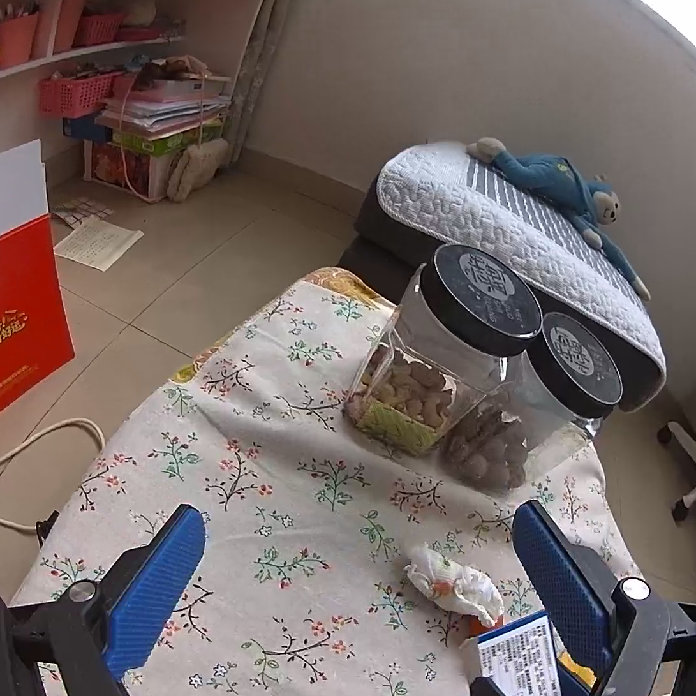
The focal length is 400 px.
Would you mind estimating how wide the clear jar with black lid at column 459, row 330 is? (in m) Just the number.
0.095
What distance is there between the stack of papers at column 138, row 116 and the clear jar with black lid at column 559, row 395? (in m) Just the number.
0.977
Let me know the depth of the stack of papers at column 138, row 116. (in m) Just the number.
0.613
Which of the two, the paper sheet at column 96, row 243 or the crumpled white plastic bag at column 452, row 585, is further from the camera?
paper sheet
